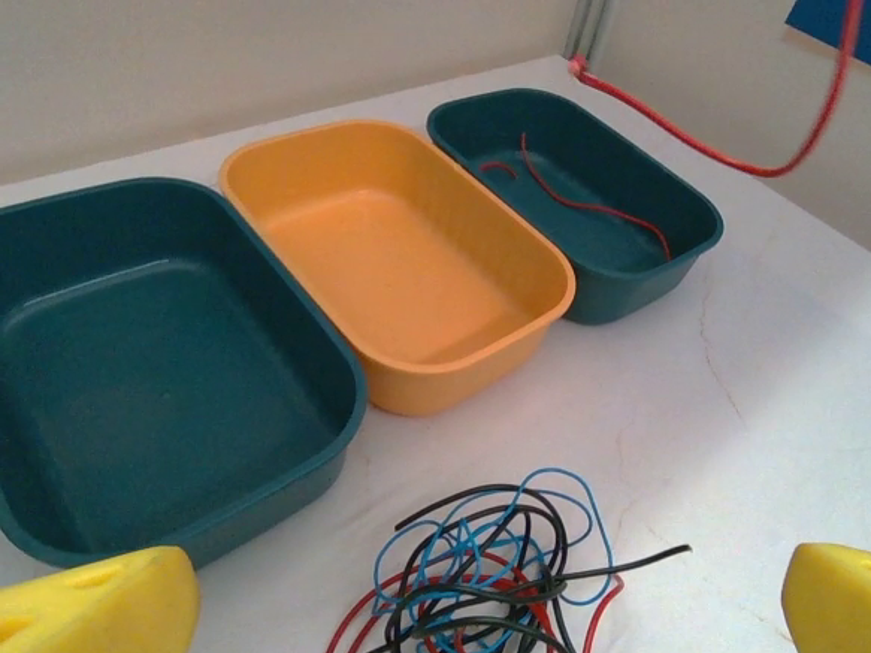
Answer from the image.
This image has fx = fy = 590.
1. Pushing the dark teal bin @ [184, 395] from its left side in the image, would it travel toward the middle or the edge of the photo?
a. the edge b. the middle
b.
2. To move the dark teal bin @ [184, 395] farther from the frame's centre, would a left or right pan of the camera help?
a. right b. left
a.
